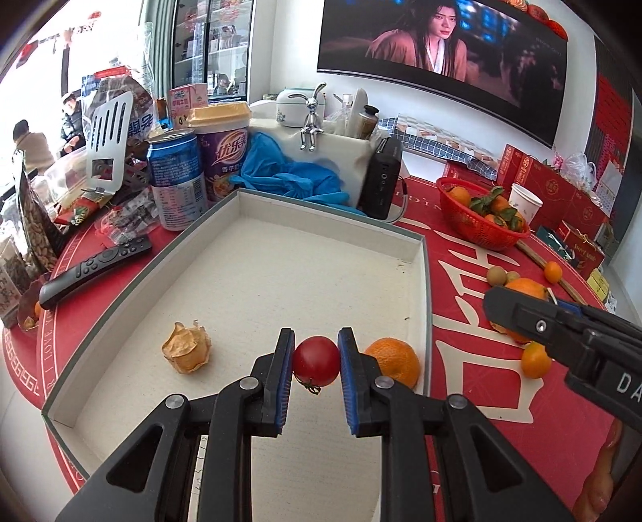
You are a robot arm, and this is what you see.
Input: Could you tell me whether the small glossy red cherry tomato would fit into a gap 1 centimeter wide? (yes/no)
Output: No.
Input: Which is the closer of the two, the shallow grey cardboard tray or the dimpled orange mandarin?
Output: The dimpled orange mandarin.
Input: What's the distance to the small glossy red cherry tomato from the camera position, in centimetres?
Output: 10.3 centimeters.
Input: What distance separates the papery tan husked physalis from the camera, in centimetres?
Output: 12.5 centimeters.
